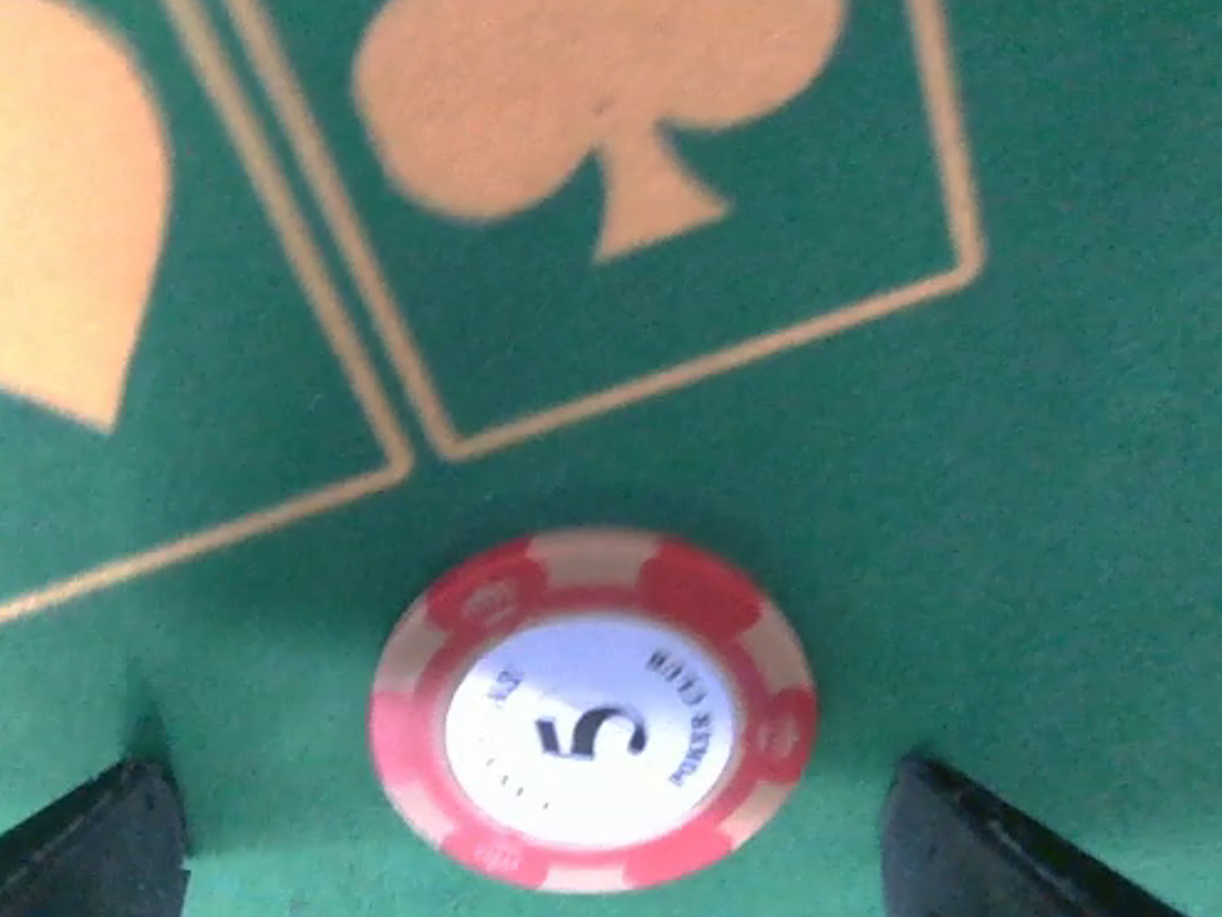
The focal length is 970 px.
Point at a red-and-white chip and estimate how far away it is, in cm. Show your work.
Position in the image: (591, 707)
Edges: (370, 711), (816, 711)
Apparent size = 816 - 370 = 446 px
Physical size ≈ 4.0 cm
Depth = focal length * physical size / apparent size = 970 * 4.0 / 446 = 8.7 cm
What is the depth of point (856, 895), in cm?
9.9
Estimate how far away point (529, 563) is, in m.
0.080
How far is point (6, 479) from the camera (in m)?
0.079
